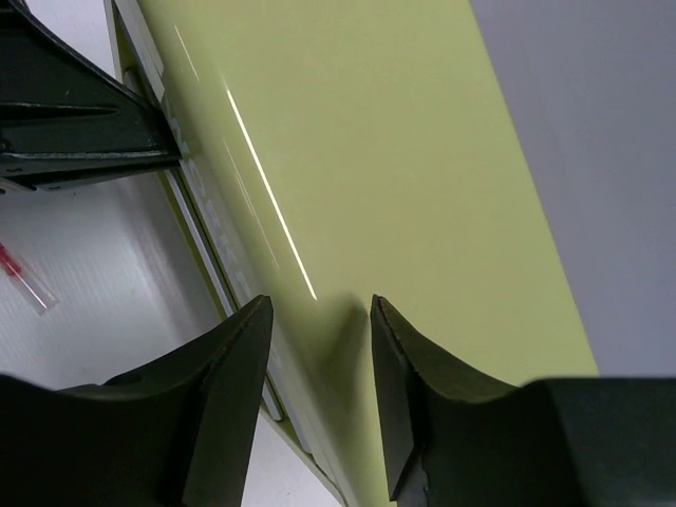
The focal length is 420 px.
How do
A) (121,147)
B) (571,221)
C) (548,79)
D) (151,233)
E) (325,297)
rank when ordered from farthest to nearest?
(571,221) → (548,79) → (151,233) → (121,147) → (325,297)

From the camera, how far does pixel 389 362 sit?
10.5 cm

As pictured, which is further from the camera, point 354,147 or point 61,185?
point 61,185

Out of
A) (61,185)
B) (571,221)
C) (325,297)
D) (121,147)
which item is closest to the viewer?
(325,297)

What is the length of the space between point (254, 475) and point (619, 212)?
0.39 metres

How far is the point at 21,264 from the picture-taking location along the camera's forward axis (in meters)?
0.28

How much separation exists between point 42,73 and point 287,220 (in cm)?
11.9

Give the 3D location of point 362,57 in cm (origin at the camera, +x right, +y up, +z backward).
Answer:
(1.0, 8.1, -16.6)

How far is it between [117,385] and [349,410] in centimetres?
10.6

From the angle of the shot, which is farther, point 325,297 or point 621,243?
point 621,243

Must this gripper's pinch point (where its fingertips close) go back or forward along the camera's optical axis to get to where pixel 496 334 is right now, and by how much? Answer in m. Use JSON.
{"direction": "forward", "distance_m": 0.034}

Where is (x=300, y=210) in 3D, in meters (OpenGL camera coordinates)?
(-0.014, 0.018, -0.153)

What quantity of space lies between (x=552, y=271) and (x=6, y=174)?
246 mm

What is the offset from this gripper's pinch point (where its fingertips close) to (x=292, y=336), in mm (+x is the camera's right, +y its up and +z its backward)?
(-11, -13, -8)

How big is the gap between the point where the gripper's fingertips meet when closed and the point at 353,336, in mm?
20

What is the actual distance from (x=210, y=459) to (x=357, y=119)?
0.13 meters

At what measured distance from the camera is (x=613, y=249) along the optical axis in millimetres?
385

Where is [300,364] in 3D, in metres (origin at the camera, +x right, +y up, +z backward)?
(-0.015, -0.041, -0.160)

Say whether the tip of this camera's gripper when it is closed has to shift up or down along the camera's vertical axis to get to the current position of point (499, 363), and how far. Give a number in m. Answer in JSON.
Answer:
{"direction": "down", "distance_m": 0.030}

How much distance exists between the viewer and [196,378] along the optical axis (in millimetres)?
77

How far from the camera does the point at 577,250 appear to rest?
415mm

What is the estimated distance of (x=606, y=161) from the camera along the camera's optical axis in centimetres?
36.1

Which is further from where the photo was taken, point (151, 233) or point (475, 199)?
point (151, 233)

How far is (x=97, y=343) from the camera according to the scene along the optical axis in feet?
0.98

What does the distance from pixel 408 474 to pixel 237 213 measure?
0.353 feet

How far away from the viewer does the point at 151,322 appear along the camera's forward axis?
0.32 metres

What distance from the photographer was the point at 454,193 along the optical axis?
179 mm
